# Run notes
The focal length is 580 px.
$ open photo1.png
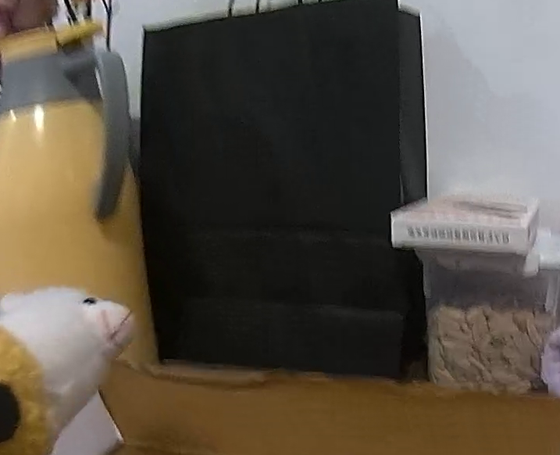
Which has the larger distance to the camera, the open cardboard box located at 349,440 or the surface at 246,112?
The surface at 246,112 is further away.
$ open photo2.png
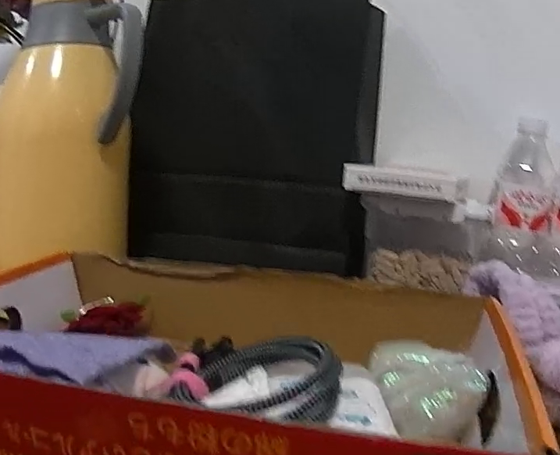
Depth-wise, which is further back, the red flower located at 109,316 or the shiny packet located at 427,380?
The red flower is farther.
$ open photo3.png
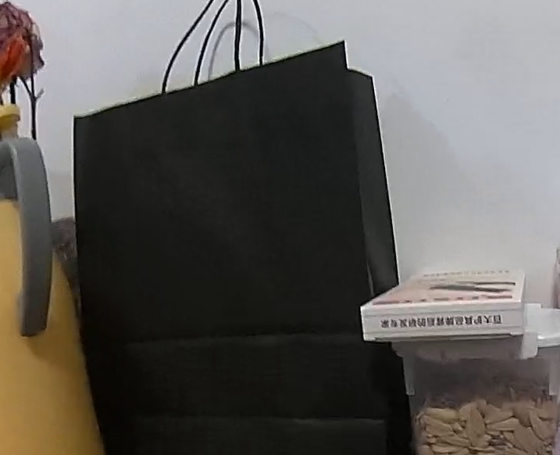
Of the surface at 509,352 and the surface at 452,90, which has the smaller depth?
That would be the surface at 509,352.
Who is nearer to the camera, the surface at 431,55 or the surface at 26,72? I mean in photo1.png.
That would be the surface at 26,72.
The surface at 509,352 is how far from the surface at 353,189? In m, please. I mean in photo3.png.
About 0.147 metres, straight-line.
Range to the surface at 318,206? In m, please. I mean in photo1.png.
Its depth is about 0.486 metres.
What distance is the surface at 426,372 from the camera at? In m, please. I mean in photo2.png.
Maybe 0.286 metres.
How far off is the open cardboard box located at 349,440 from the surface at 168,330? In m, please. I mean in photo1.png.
The distance is about 0.284 metres.
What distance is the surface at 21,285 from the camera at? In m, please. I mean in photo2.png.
Approximately 0.390 metres.
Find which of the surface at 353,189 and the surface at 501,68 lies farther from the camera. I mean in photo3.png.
The surface at 501,68 is further away.
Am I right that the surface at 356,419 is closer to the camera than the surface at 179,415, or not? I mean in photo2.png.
no
